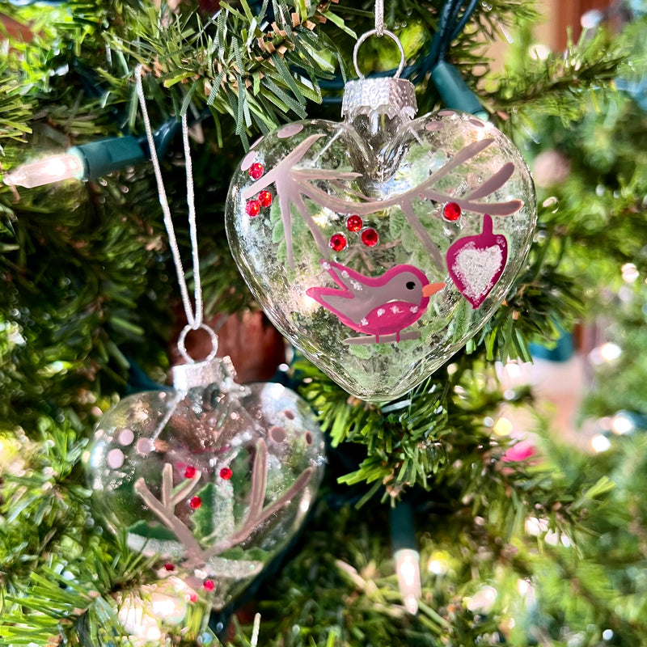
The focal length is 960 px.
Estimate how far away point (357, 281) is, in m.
0.236
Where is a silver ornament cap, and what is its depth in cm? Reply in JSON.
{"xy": [379, 98], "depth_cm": 23.7}
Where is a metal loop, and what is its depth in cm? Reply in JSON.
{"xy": [376, 33], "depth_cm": 23.9}
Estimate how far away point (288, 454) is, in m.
0.274
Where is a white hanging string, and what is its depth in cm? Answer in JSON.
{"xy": [169, 220], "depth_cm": 26.2}
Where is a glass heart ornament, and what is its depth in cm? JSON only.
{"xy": [381, 234], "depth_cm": 23.6}
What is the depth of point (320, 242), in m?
0.237
